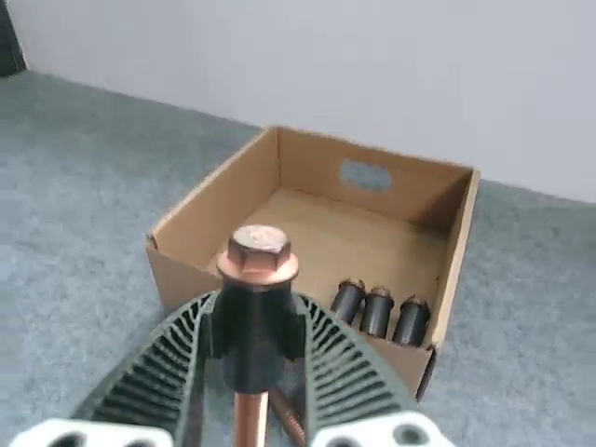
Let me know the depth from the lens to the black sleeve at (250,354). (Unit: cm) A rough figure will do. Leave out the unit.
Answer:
11
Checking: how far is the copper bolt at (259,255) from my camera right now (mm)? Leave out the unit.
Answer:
105
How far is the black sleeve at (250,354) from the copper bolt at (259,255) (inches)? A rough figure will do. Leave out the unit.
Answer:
1
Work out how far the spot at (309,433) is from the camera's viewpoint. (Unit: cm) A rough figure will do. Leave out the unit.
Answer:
8
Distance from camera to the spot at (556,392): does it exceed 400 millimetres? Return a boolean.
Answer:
False
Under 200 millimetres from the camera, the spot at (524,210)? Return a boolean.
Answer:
False
